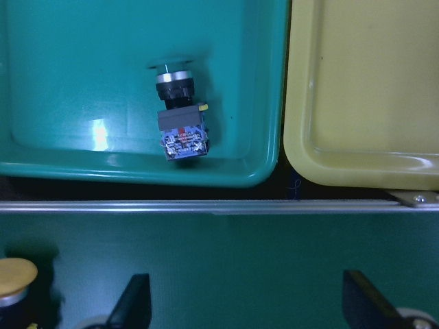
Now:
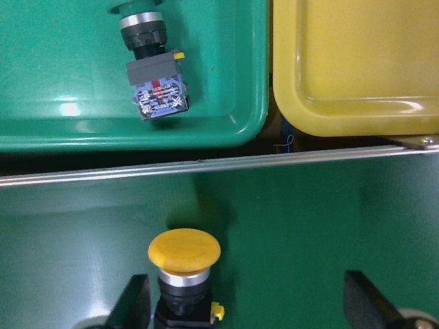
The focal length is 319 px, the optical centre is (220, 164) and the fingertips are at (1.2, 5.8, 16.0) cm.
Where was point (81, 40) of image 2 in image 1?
[121, 87]
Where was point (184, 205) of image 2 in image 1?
[196, 242]
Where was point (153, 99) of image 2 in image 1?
[178, 143]
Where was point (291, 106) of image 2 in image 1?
[298, 156]
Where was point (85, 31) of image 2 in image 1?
[125, 80]
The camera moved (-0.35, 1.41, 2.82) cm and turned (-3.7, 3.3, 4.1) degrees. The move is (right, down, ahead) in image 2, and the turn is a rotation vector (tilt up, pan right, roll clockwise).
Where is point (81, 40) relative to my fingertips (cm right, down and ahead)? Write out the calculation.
Match in image 1: (121, 87)
Lens distortion: small
Corrected for the turn = (121, 87) rotated by (3.7, -3.3, -4.1) degrees = (92, 71)
Parallax in y = 71 − 40 = 31 px
Pixels from centre = 71 − 164 = -93 px
Depth = (focal length × move down − pixels from centre × move ahead) / parallax = (319 × 1.41 − (-93) × 2.82) / 31 = (449.79 − (-262.26)) / 31 = 712.05 / 31 = 23.0 cm
Right of the camera = (x − centre x) × depth / focal length = (81 − 220) × 23.0 / 319 = -10.0 cm
Down from the camera = (y − centre y) × depth / focal length = (40 − 164) × 23.0 / 319 = -8.9 cm
From the fingertips = (right, down, depth) − fingertips = (-10.0, -8.9, 23.0) − (1.2, 5.8, 16.0) = (-11.2, -14.7, 7.0) cm
Would closing now pinch that exact spot? no
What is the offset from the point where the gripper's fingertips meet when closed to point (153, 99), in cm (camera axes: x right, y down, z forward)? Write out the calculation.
Match in image 1: (178, 143)
Lens distortion: small
Corrected for the turn = (178, 143) rotated by (3.7, -3.3, -4.1) degrees = (157, 126)
Parallax in y = 126 − 99 = 27 px
Pixels from centre = 126 − 164 = -38 px
Depth = (focal length × move down − pixels from centre × move ahead) / parallax = (319 × 1.41 − (-38) × 2.82) / 27 = (449.79 − (-107.16)) / 27 = 556.95 / 27 = 20.6 cm
Right of the camera = (x − centre x) × depth / focal length = (153 − 220) × 20.6 / 319 = -4.3 cm
Down from the camera = (y − centre y) × depth / focal length = (99 − 164) × 20.6 / 319 = -4.2 cm
From the fingertips = (right, down, depth) − fingertips = (-4.3, -4.2, 20.6) − (1.2, 5.8, 16.0) = (-5.5, -10.0, 4.6) cm
Would closing now pinch that exact spot? no
